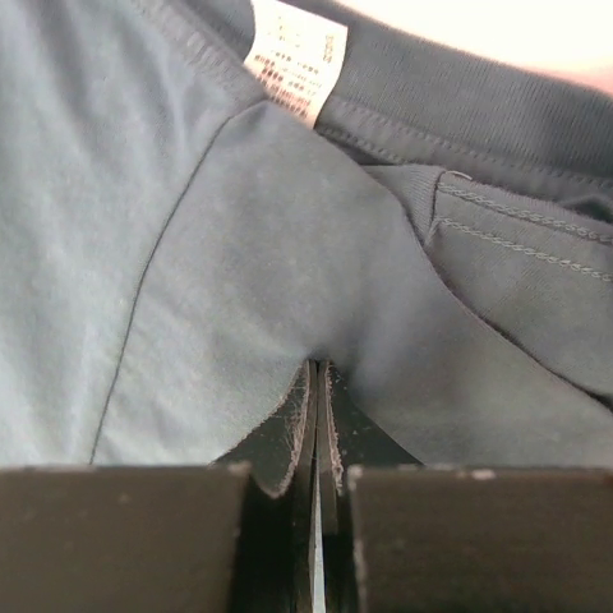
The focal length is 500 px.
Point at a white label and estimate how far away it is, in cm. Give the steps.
Position in the image: (296, 51)
Edge pixels: (252, 48), (336, 79)
Size in pixels = sqrt((336 - 252)**2 + (79 - 48)**2) = 90 px
Physical size ~ 2.5 cm
Depth = focal length * physical size / size in pixels = 500 * 2.5 / 90 = 13.9 cm
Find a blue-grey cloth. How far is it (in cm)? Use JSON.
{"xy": [143, 242], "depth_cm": 15.3}
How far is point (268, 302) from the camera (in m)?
0.142
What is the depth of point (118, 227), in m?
0.156
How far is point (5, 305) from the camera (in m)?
0.176
